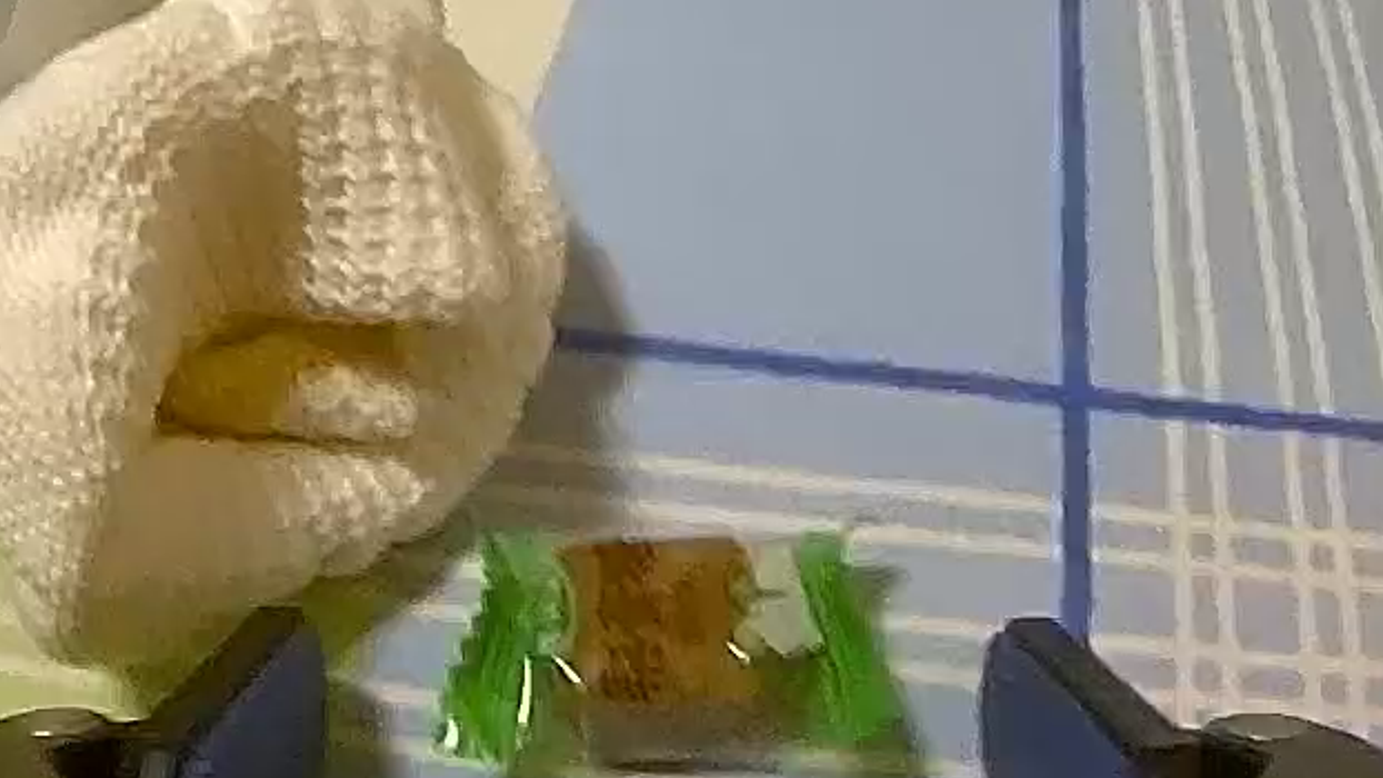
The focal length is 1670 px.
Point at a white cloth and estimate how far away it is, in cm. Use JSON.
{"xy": [219, 312], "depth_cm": 15.2}
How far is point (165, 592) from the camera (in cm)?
14.5
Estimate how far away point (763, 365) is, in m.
0.199
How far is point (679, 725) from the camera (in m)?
0.160
